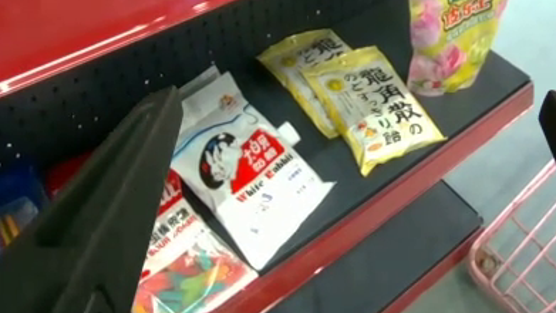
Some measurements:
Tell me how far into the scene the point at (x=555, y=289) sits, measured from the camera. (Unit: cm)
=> 97.6 cm.
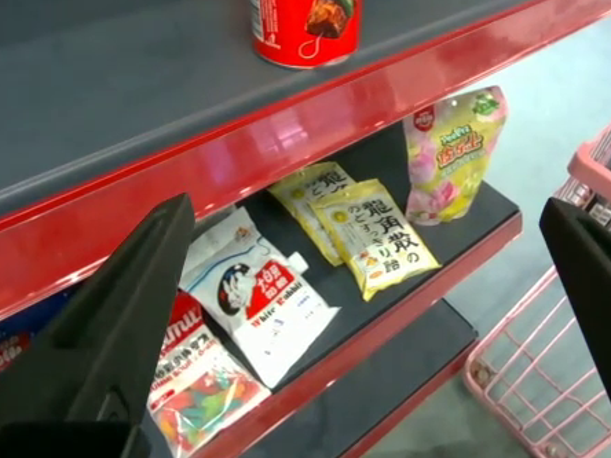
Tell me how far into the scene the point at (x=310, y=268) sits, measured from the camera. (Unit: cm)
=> 67.9 cm.
